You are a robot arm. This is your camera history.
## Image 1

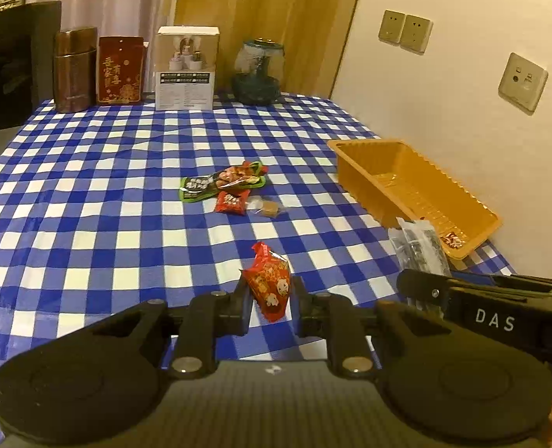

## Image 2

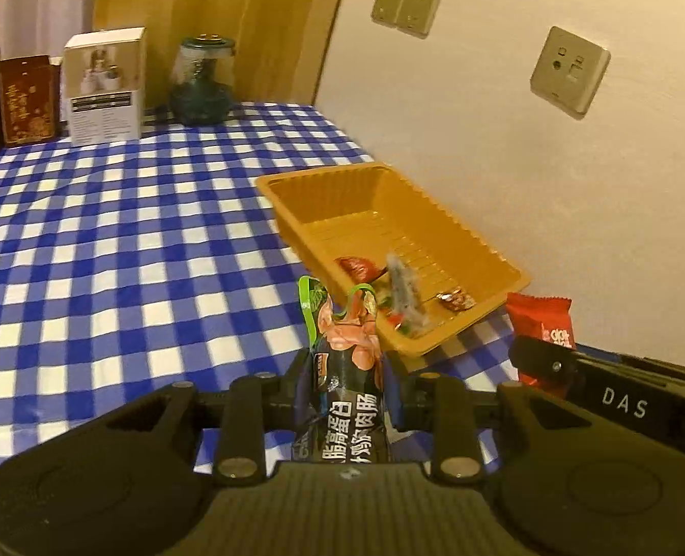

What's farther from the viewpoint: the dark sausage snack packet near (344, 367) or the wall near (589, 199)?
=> wall
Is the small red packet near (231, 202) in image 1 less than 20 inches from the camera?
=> Yes.
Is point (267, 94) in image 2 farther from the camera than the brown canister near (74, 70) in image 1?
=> Yes.
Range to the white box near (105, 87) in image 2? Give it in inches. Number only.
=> 18.3
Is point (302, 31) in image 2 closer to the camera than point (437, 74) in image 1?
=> No.
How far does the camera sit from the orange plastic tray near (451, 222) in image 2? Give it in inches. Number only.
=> 17.9
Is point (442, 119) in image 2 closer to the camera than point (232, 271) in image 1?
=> No.
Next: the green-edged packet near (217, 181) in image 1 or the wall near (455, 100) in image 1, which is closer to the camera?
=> green-edged packet
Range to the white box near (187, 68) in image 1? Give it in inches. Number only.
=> 21.0
